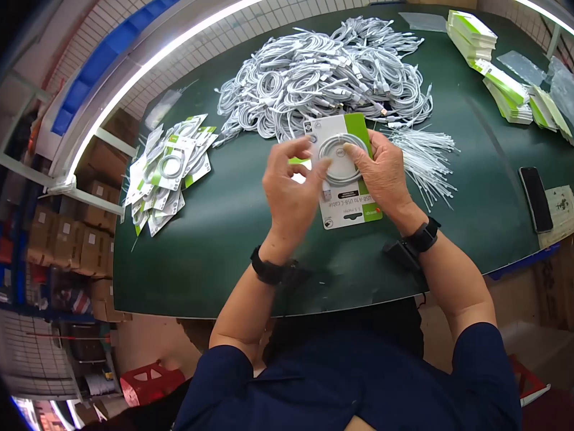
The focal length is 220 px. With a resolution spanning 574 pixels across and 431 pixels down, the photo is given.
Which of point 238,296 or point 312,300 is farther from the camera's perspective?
point 312,300

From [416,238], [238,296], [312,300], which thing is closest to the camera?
[416,238]

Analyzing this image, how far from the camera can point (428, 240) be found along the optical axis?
285 mm

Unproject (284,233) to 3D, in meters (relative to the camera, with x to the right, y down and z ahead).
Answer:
(-0.003, 0.025, 0.314)

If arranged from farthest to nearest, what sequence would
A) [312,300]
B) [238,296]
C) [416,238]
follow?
[312,300] → [238,296] → [416,238]

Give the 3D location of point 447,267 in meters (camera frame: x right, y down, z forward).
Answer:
(0.242, 0.077, 0.266)

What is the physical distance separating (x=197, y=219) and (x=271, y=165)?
1.340ft

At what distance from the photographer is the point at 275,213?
12.27 inches

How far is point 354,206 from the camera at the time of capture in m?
0.35

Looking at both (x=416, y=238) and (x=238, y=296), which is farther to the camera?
(x=238, y=296)

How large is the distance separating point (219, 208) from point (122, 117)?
181.1cm

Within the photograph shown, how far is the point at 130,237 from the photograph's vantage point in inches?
27.80

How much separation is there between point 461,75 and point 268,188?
0.68 meters

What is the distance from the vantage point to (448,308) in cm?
26.6

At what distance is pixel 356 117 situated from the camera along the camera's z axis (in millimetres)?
320

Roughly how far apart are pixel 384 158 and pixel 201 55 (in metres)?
1.53

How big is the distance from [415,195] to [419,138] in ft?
0.46

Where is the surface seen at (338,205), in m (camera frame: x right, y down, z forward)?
(0.082, -0.017, 0.350)

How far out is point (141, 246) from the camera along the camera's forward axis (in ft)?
2.15

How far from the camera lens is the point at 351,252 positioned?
0.43 metres

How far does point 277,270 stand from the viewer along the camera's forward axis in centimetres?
33.2

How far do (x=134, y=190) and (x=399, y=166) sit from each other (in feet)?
2.71
